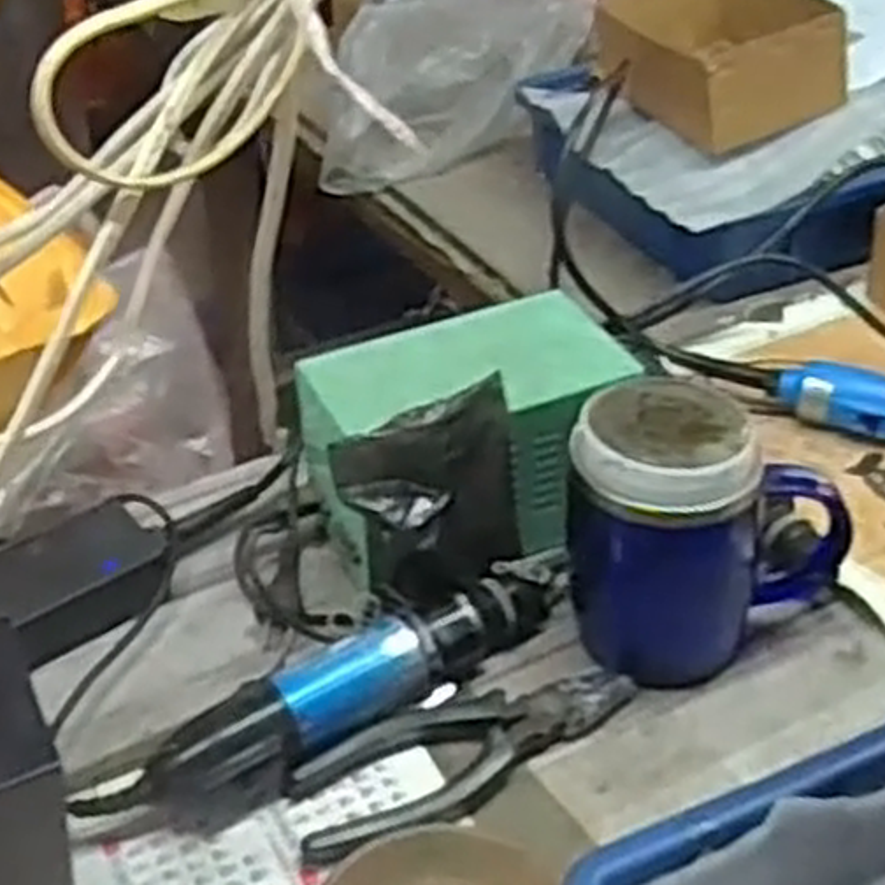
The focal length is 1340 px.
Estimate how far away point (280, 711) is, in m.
0.611
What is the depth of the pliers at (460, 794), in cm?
60.7
